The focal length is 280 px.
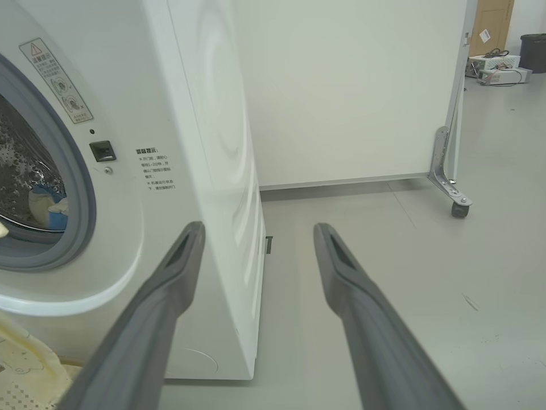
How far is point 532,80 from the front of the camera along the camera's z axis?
255.8cm

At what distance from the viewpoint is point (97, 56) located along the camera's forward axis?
219 mm

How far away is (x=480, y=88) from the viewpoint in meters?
2.488

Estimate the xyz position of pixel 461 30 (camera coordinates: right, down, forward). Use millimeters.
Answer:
(510, -475, 824)

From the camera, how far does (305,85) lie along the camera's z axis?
0.888m

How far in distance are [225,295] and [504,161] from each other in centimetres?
136.5

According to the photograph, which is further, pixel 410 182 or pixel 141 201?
pixel 410 182

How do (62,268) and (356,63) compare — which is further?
(356,63)

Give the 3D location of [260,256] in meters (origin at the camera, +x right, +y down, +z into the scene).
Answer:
(-0.037, 0.135, 0.727)

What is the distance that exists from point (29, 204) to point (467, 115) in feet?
7.360

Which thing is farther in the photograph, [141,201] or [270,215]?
[270,215]

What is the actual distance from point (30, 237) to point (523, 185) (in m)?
1.415

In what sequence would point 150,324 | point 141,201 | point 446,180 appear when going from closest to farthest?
point 150,324 < point 141,201 < point 446,180

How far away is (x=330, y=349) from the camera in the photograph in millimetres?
557

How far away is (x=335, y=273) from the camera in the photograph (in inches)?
3.48

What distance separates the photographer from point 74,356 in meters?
0.452

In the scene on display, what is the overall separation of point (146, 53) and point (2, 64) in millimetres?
146

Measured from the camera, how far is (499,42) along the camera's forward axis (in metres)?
3.056

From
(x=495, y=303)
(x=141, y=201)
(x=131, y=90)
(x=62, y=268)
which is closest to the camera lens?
(x=131, y=90)

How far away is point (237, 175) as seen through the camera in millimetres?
503

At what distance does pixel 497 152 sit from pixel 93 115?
5.176 feet

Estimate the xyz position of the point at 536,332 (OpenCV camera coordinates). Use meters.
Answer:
(0.508, 0.246, 0.545)

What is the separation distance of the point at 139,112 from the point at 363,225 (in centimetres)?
81.6
